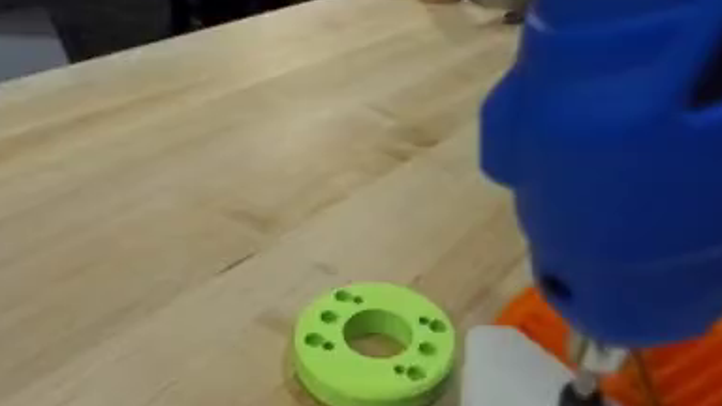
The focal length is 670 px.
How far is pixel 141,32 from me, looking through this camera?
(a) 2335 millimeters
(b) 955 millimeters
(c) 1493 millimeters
(a)
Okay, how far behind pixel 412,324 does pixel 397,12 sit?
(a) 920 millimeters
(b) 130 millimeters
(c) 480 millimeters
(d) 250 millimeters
(c)
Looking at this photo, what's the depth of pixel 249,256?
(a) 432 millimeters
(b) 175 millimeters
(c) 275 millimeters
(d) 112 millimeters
(a)
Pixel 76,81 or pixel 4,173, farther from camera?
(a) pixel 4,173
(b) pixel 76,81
(b)
